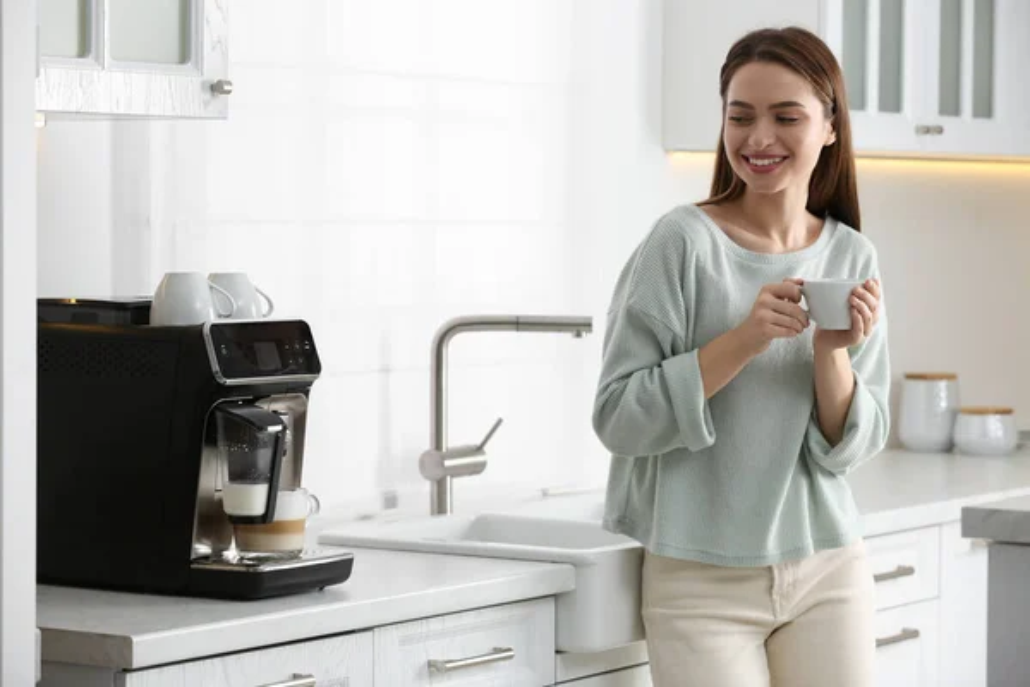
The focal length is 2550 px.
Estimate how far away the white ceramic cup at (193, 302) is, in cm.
306.1
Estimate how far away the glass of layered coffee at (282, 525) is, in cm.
305.0
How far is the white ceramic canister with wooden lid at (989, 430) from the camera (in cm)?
563.2
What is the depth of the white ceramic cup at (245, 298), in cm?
322.6
